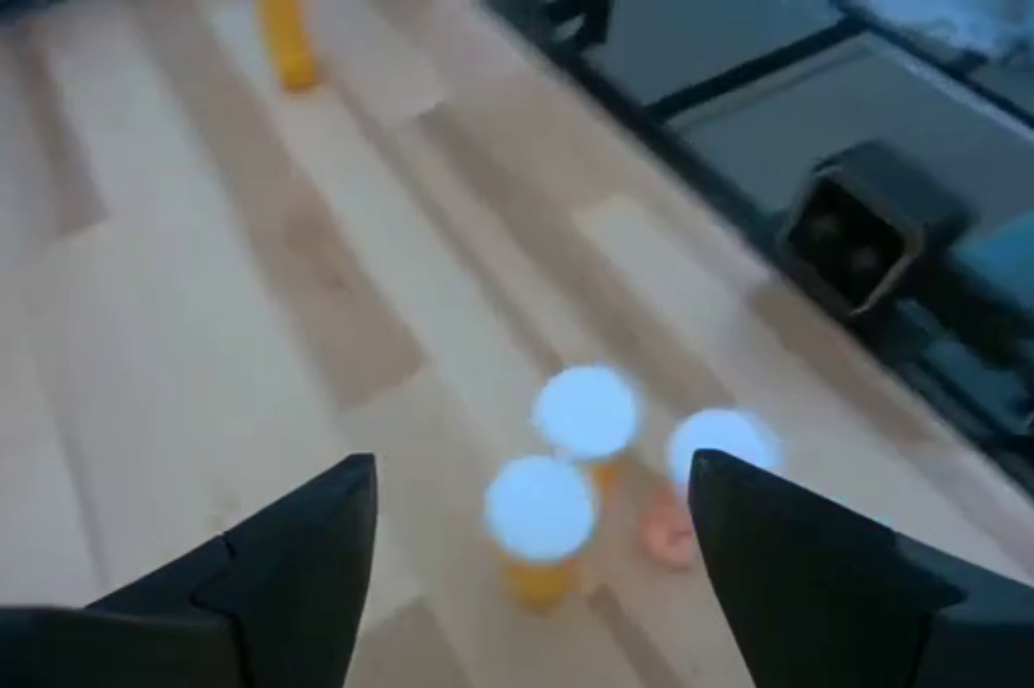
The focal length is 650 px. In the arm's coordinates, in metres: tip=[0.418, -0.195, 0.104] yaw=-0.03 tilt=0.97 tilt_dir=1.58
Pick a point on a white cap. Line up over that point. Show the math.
White cap: pixel (540, 495)
Spot straight below the gripper: (530, 581)
Error right in the image ≈ 0.003 m
Error up in the image ≈ 0.017 m
Image right, in the arm's axes = (cos(yaw), sin(yaw)) = (cos(-0.03), sin(-0.03)) = (1.000, -0.030)
Image up, in the arm's axes = (-sin(yaw), cos(yaw)) = (0.030, 1.000)
Move = error right * image right + error up * image up = 0.003 * (1.000, -0.030) + 0.017 * (0.030, 1.000) = (0.004, 0.017) m
Target = tip + move = (0.418, -0.195) + (0.004, 0.017) = (0.422, -0.178) m
Length of the move = sqrt(0.004^2 + 0.017^2) = 0.017 m
Lined up before the move (within 0.02 m)? 0.017 < 0.02, so yes
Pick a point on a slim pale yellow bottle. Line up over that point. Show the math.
Slim pale yellow bottle: pixel (294, 61)
Spot straight below the gripper: (530, 581)
Error right in the image ≈ -0.107 m
Error up in the image ≈ 0.273 m
Image right, in the arm's axes = (cos(yaw), sin(yaw)) = (cos(-0.03), sin(-0.03)) = (1.000, -0.030)
Image up, in the arm's axes = (-sin(yaw), cos(yaw)) = (0.030, 1.000)
Move = error right * image right + error up * image up = -0.107 * (1.000, -0.030) + 0.273 * (0.030, 1.000) = (-0.099, 0.276) m
Target = tip + move = (0.418, -0.195) + (-0.099, 0.276) = (0.319, 0.081) m
Length of the move = sqrt((-0.099)^2 + 0.276^2) = 0.293 m
Lined up before the move (within 0.02 m)? 0.293 >= 0.02, so no
